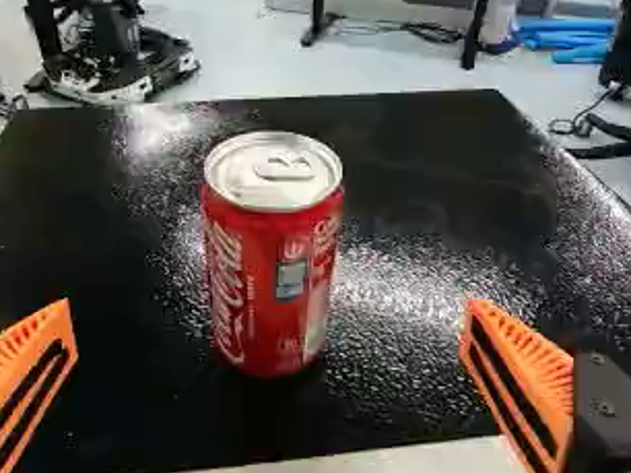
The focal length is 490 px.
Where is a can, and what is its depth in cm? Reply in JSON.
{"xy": [273, 184], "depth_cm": 18.9}
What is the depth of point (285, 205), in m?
0.18
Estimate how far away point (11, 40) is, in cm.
284.7
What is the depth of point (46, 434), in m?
0.21
